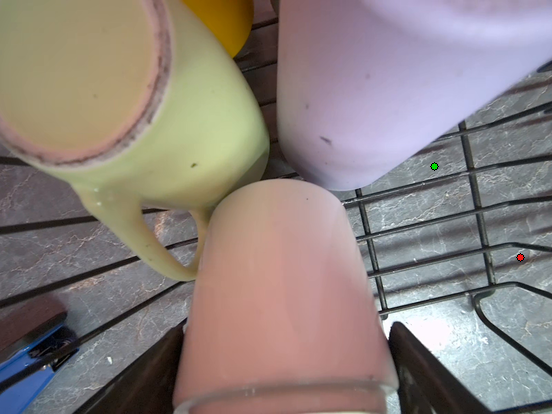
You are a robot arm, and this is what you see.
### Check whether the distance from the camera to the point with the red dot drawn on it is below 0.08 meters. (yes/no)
No.

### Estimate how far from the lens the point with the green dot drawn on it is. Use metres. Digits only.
0.176

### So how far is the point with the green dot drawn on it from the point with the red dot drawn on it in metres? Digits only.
0.094

